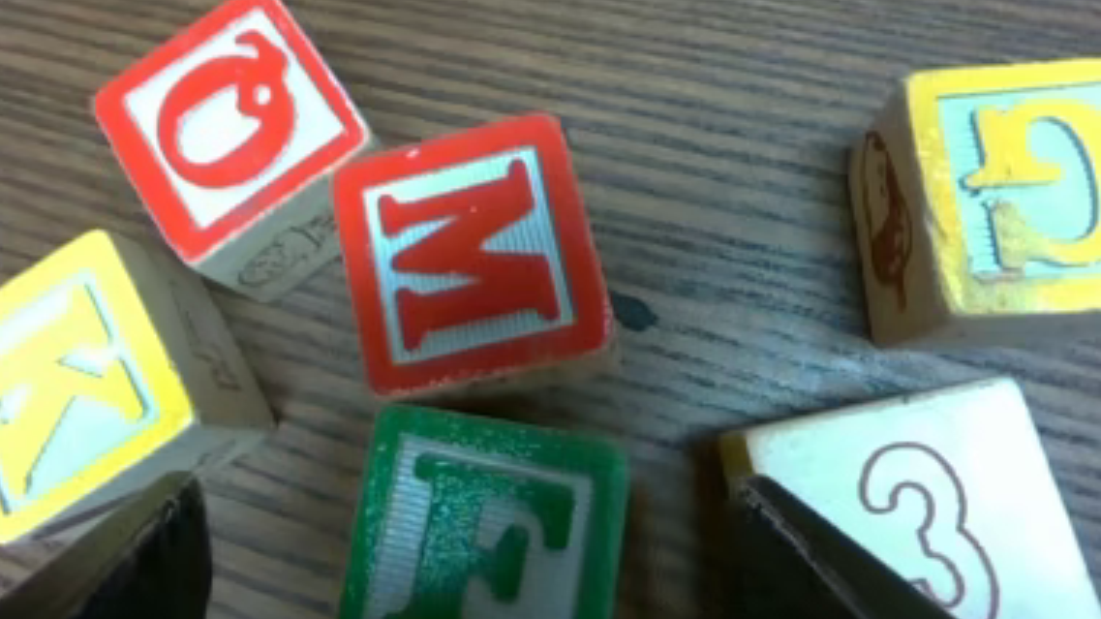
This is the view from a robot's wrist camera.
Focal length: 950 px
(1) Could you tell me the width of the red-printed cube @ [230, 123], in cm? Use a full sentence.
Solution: Width-wise, the red-printed cube @ [230, 123] comes in at 3 centimetres.
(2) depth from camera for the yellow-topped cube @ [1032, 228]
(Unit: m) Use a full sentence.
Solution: In this image, the depth of the yellow-topped cube @ [1032, 228] is roughly 0.11 metres.
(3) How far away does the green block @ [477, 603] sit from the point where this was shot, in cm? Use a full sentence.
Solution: The distance between the lens and the green block @ [477, 603] is 10 centimetres.
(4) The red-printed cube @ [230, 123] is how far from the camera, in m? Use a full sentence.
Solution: The red-printed cube @ [230, 123] appears at a camera distance of 0.12 metres.
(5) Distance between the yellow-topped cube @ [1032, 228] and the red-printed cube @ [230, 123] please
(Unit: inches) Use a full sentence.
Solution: Measured in 3D, the distance from the yellow-topped cube @ [1032, 228] to the red-printed cube @ [230, 123] is 4 inches.
